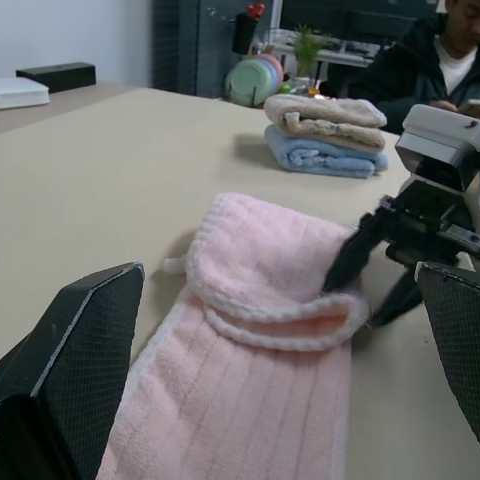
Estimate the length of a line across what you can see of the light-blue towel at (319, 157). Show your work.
Real size ≈ 15.8 cm
Opposite edges: (268, 144), (377, 172)
Size in pixels = √((377 − 268)² + (172 − 144)²) = 113 px
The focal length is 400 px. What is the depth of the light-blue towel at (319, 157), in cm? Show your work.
Depth = focal length × real size ÷ size in pixels = 400 × 15.8 ÷ 113 = 55.9 cm
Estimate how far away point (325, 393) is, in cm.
22.3
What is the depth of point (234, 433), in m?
0.20
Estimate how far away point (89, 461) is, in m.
0.07
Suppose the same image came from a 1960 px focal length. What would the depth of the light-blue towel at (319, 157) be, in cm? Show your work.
Depth = focal length × real size ÷ size in pixels = 1960 × 15.8 ÷ 113 = 274.1 cm
